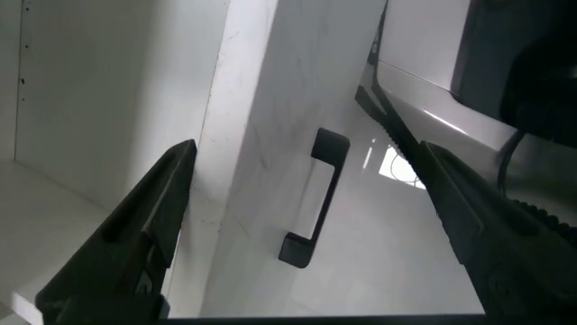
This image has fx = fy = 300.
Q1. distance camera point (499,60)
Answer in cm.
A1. 35.0 cm

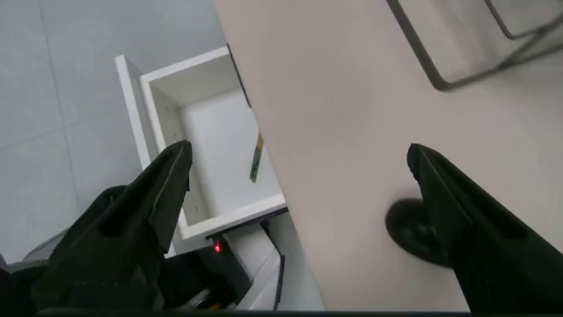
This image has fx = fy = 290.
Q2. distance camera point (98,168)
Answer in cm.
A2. 105.7 cm

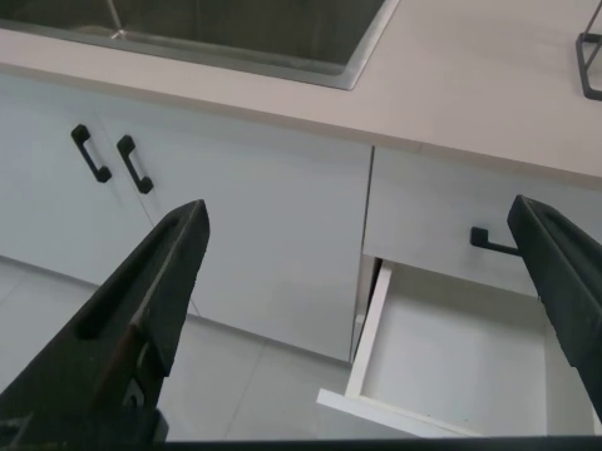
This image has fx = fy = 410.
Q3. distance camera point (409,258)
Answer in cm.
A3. 56.0 cm

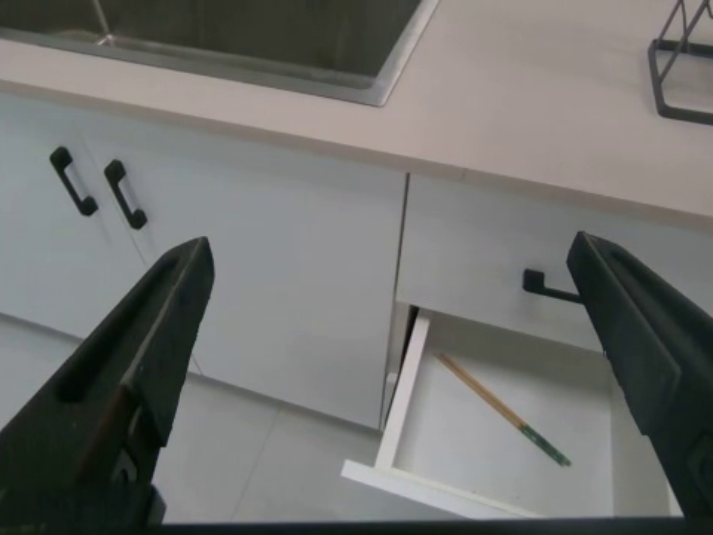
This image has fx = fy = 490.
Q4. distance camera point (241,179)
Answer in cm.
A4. 50.3 cm

